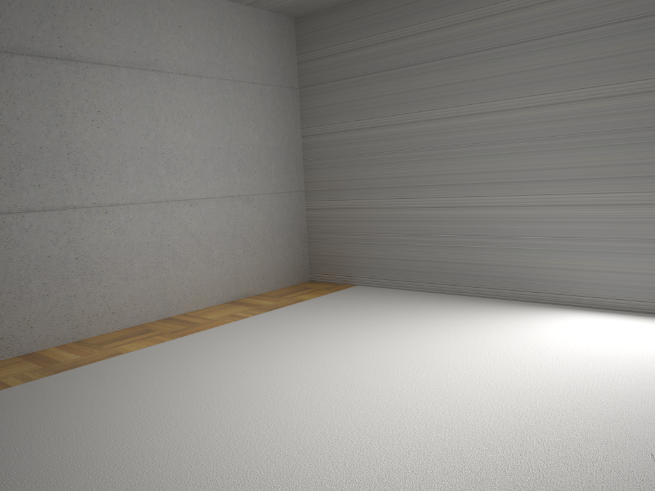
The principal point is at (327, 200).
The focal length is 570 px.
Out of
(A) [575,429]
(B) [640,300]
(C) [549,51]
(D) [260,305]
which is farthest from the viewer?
(D) [260,305]

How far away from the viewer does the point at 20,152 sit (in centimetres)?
435

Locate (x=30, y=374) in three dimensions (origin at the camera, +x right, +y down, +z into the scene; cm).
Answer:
(-201, 118, 383)

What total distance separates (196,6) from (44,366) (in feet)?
11.7

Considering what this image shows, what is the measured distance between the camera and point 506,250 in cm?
518

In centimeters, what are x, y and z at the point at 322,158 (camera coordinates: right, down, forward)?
(-6, -48, 656)

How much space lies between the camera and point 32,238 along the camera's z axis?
441cm

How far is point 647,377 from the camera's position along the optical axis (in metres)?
3.15

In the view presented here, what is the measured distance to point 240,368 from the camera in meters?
3.71

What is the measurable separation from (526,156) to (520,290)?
3.98 feet

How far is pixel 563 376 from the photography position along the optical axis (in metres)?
3.24

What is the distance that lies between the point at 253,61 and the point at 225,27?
476 mm

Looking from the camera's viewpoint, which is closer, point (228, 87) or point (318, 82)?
point (228, 87)

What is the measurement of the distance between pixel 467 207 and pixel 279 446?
134 inches

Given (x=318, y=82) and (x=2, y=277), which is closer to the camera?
(x=2, y=277)

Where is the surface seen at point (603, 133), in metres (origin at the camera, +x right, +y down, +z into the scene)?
(2.24, -0.54, 4.59)

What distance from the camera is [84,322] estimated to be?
15.4 ft

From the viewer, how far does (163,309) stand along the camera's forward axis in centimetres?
528

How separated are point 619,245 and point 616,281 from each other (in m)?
0.30

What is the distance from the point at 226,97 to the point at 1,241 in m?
2.57

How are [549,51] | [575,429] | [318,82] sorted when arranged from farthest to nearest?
[318,82] → [549,51] → [575,429]

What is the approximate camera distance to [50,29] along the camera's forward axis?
14.9 feet

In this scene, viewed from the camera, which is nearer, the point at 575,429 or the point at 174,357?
the point at 575,429
